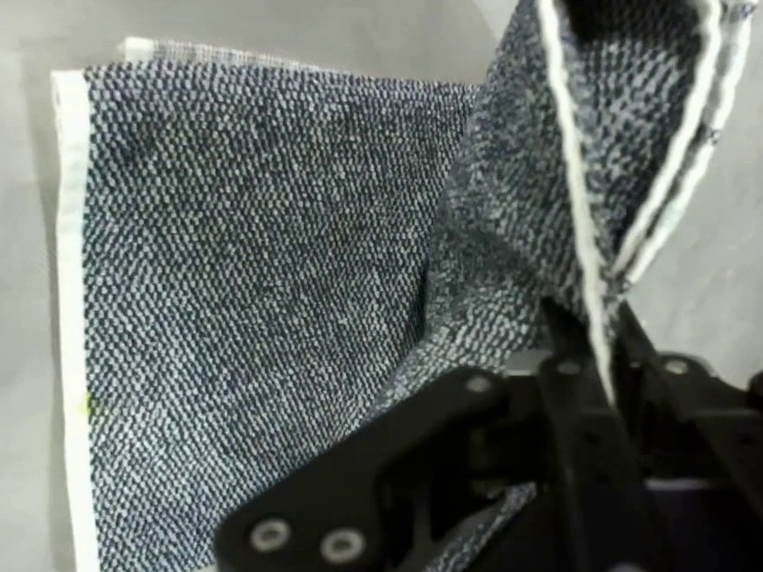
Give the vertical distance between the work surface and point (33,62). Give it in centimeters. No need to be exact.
Approx. 0 cm

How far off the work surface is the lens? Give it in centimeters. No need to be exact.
Approx. 26 cm

